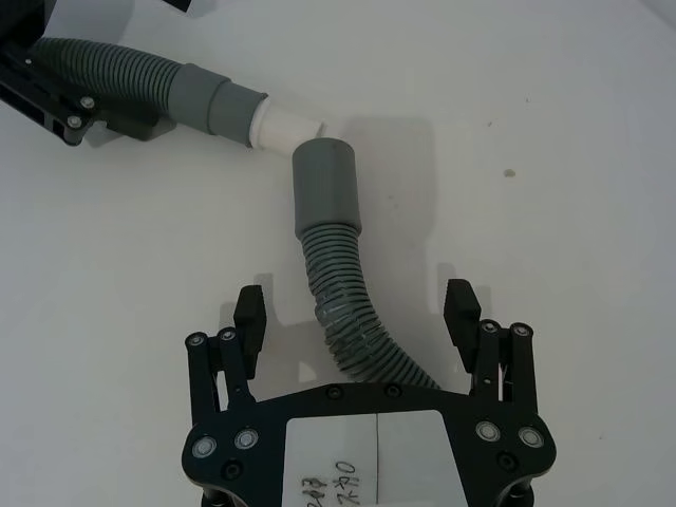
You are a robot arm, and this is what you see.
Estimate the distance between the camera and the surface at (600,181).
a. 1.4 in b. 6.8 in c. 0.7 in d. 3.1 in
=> b
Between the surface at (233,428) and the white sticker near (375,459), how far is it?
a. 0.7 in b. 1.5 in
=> b
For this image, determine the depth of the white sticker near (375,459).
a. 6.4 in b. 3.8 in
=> b
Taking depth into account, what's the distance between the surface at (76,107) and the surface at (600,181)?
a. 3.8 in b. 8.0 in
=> b
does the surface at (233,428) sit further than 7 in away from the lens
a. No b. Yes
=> a
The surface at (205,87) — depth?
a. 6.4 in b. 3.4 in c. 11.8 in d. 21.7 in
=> a
